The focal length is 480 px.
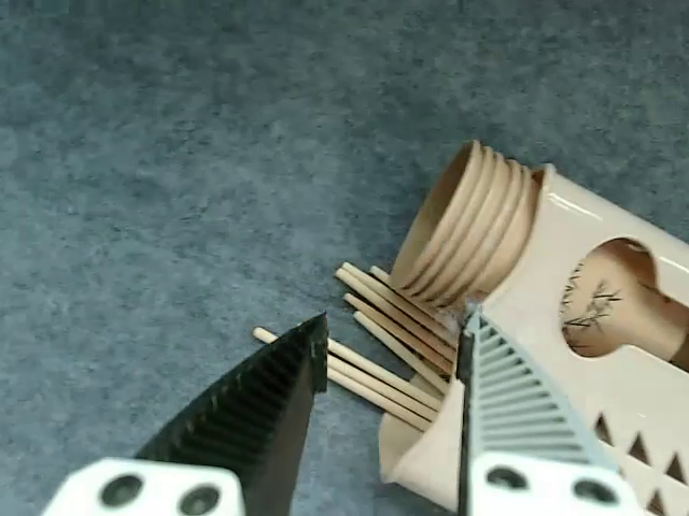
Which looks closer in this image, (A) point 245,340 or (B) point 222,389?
(B) point 222,389

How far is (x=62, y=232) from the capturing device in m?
0.267

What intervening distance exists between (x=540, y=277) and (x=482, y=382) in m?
0.104

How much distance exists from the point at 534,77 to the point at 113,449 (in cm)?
30.0

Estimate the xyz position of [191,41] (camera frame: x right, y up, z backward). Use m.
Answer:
(-0.083, 0.116, -0.263)

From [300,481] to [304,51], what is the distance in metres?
0.228

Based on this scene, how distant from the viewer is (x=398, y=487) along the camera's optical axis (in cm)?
25.6

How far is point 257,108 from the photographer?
0.261 metres

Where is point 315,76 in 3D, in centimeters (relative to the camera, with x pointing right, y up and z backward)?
(-1.6, 9.6, -26.0)

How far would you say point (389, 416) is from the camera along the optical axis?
10.13 inches

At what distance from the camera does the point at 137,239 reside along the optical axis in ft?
0.868

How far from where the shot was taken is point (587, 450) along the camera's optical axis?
3.18 inches

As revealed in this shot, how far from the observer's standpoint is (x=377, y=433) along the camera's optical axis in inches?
10.14

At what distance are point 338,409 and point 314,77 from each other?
177 millimetres

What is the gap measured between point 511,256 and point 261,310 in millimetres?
134

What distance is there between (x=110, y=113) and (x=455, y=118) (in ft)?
0.609

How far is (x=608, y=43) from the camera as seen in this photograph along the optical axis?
0.825 ft

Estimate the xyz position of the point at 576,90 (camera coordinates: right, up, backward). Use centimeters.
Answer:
(11.9, 8.6, -25.2)

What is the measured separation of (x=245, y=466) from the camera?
84 mm

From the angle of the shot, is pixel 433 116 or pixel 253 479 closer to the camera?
pixel 253 479
